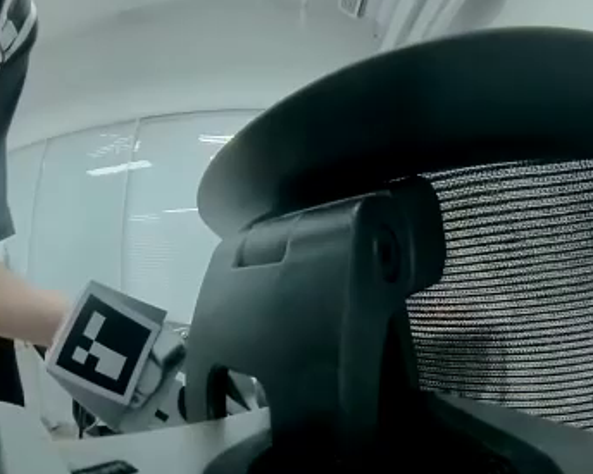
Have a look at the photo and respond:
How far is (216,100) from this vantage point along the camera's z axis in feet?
6.59

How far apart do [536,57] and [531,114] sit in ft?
0.06

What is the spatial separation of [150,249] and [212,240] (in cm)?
46.5

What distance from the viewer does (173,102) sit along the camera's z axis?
6.656 ft

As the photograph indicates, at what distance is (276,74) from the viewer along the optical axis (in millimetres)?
2014

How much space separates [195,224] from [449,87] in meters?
1.97

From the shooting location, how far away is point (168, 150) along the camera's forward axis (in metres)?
1.98

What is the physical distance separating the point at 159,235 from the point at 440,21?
2390mm

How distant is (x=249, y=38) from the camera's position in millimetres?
2071

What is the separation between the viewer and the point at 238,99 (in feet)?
6.56

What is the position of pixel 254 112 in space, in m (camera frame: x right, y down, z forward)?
(-0.353, -0.928, 1.980)

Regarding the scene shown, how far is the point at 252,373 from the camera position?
79 mm

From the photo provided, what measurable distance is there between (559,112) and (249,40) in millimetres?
2652

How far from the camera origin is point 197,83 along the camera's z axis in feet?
6.70

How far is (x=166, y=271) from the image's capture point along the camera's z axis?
184.3 cm

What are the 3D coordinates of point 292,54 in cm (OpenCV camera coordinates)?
(-12.6, -151.6, 203.1)

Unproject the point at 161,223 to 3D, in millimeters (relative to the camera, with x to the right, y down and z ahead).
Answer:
(-961, -103, 1896)

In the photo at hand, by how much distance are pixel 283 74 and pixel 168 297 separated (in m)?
1.84
